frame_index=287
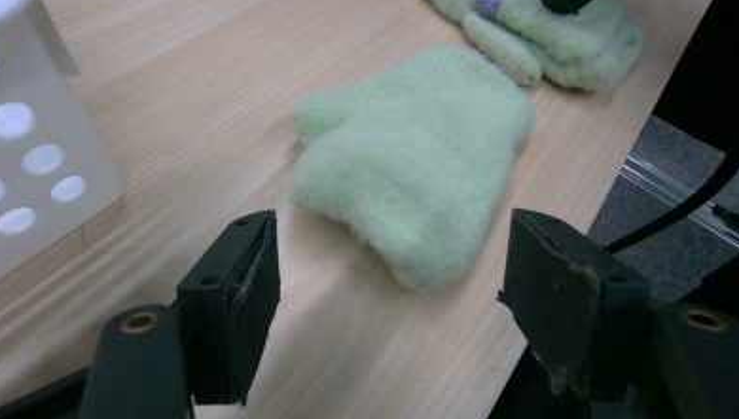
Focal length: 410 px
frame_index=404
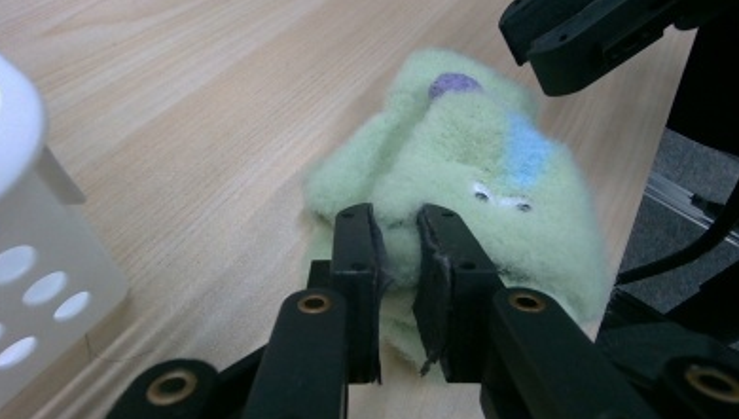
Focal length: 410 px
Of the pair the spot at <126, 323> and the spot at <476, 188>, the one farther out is the spot at <126, 323>.
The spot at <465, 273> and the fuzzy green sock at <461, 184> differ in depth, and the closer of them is the spot at <465, 273>.
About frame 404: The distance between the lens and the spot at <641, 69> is 0.248 metres.
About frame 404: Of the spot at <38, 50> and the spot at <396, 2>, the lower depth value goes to the spot at <38, 50>.
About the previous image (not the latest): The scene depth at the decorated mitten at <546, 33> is 0.201 metres.
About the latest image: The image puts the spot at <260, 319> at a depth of 0.135 metres.
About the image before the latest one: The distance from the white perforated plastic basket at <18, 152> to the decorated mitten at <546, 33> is 0.213 metres.
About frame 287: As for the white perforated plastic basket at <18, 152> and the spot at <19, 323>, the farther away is the spot at <19, 323>.
